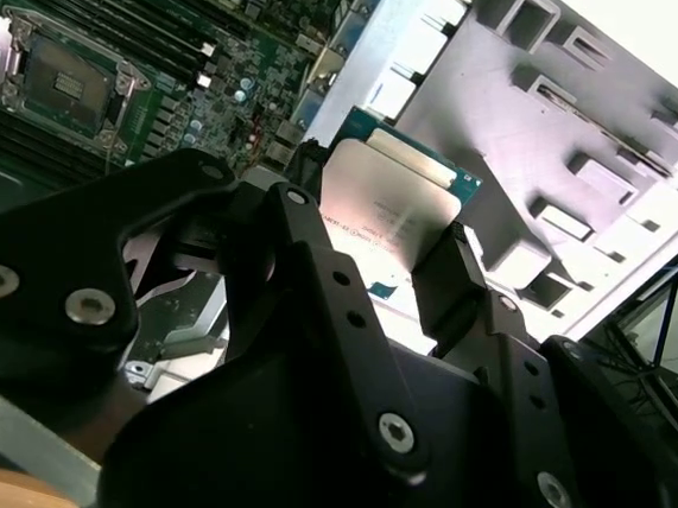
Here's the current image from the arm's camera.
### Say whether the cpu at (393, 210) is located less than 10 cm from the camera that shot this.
Nope

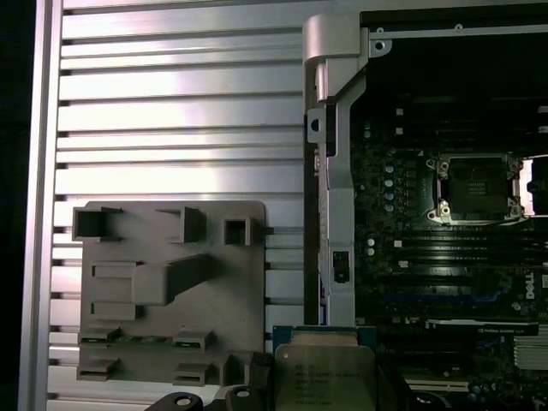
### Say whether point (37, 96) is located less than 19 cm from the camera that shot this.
Nope

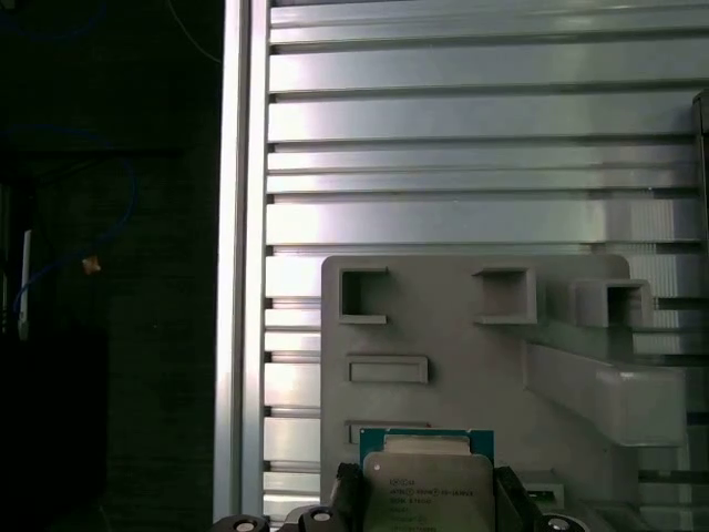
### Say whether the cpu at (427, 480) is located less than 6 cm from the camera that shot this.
Nope

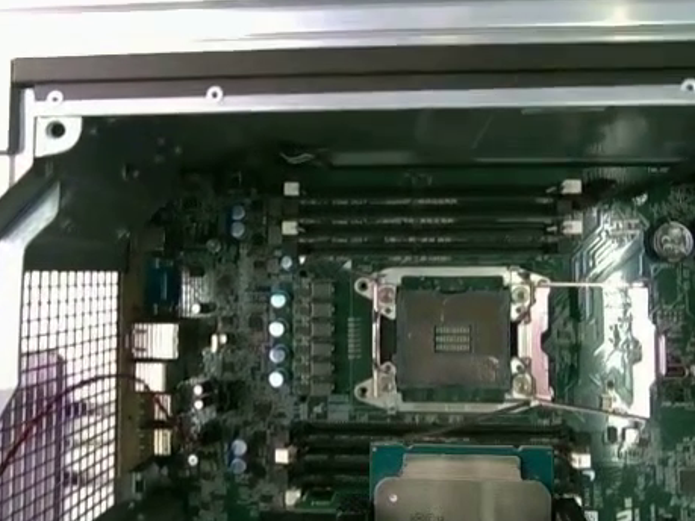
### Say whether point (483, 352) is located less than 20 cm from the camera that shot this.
Nope

